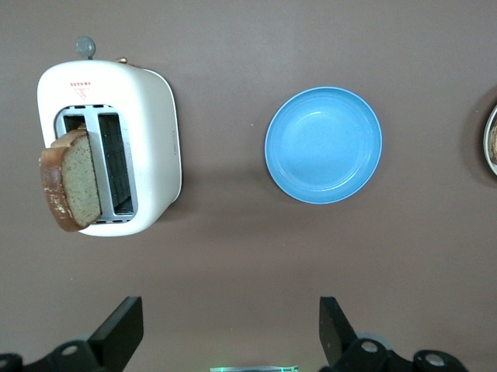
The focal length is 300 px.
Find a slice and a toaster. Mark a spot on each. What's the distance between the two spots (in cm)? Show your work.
Slice: at (66, 163), depth: about 31.2 cm
Toaster: at (123, 101), depth: about 35.2 cm
Gap across the image: about 8.8 cm
Depth gap = 35.2 - 31.2 = 4.0 cm
Straight-line distance = sqrt(gap across the image^2 + depth gap^2) = sqrt(8.8^2 + 4.0^2) = 9.7 cm
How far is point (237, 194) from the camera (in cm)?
55.0
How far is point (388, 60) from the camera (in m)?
0.49
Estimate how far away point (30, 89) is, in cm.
49.6
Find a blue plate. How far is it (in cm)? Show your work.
Location: (323, 137)
Opposite edges: (265, 145), (381, 145)
Apparent size = 381 - 265 = 116 px
Physical size: about 19.6 cm
Distance = focal length * physical size / apparent size = 300 * 19.6 / 116 = 50.7 cm
